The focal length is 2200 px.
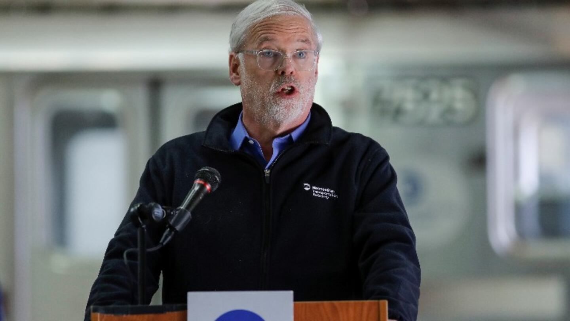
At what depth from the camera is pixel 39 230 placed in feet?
36.1

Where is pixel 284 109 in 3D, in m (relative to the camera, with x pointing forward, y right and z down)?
(5.84, 0.00, -0.13)

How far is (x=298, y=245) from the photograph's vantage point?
563 cm

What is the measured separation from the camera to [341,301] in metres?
4.54

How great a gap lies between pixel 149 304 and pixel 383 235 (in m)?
0.60

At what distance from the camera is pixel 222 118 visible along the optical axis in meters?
6.23

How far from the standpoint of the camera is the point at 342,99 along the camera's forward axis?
35.8ft

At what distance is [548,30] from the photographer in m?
10.8

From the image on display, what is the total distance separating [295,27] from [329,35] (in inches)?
200

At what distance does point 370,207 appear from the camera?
18.4 feet

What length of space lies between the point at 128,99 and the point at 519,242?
84.1 inches

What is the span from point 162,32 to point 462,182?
1.67 m

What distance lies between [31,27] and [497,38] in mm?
2324

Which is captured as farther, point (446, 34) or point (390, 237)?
point (446, 34)

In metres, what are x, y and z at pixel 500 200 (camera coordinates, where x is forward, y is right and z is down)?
(10.71, 1.05, 0.19)

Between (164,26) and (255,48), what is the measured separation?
5122 millimetres

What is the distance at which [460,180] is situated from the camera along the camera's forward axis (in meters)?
10.7

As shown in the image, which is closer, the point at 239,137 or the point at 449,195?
the point at 239,137

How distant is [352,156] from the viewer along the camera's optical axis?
5766 mm

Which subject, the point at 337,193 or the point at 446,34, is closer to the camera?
the point at 337,193

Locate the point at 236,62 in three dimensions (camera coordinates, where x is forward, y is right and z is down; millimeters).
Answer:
(6180, -137, -275)
